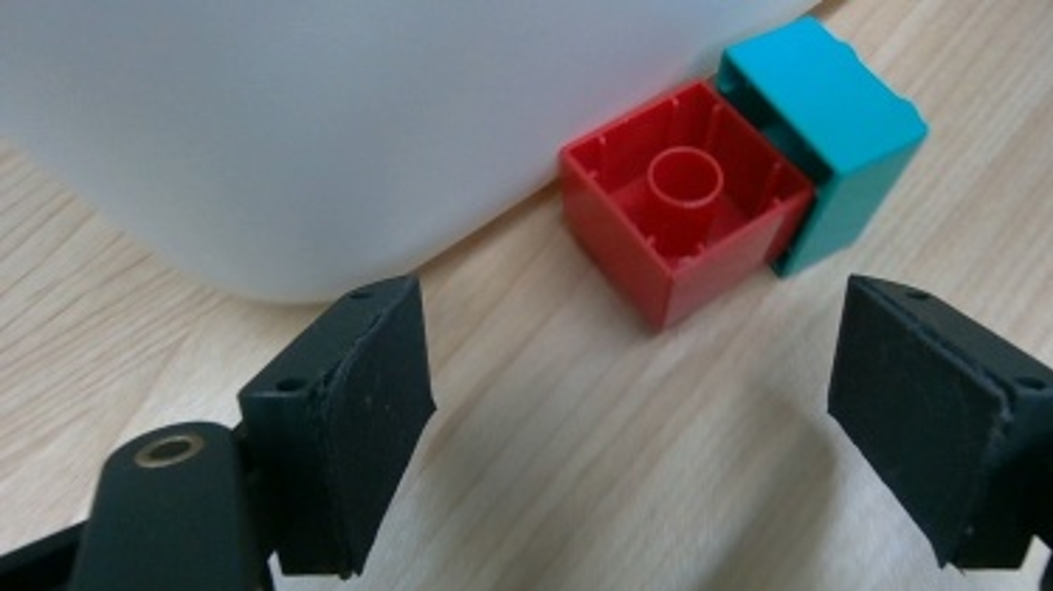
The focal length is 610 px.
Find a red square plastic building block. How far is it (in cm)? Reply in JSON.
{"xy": [685, 195], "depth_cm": 11.3}
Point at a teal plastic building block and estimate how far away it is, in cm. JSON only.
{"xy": [831, 116], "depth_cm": 10.0}
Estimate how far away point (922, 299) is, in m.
0.086
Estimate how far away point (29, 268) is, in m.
0.122
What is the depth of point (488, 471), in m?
0.105
